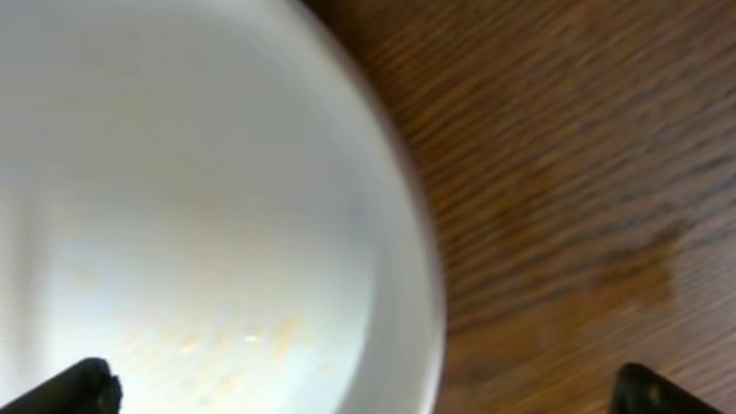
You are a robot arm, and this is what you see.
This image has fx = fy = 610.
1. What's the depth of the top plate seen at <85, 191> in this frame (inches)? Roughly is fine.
I'd say 7 in.
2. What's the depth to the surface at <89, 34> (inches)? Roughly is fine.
Close to 6 in.
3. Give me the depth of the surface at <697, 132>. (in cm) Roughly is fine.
Somewhere near 14 cm.
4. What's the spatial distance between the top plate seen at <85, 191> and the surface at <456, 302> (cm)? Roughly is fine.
They're about 11 cm apart.
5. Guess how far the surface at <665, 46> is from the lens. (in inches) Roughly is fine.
Roughly 5 in.
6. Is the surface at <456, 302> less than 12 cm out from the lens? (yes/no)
no
